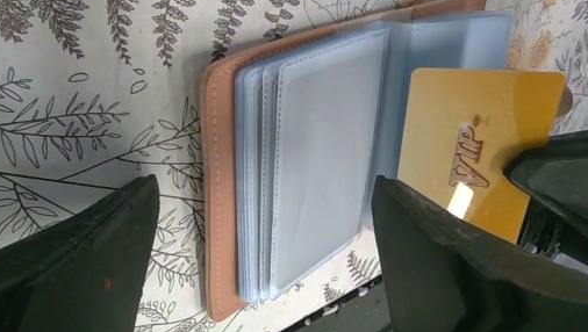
Relative to the camera, point (78, 66) sits at a depth of 0.12 metres.
Relative to the camera, point (22, 268) sits at a depth of 0.08 metres.
Relative to the camera, point (266, 85) sits at a depth of 0.15 metres.
Relative to the camera, point (373, 308) sits at a depth of 0.29 metres.
Relative to the camera, point (414, 28) sits at a depth of 0.18 metres.
Relative to the camera, point (461, 326) sits at a depth of 0.08 metres.
Point (170, 31) sits 0.13 metres from the camera.
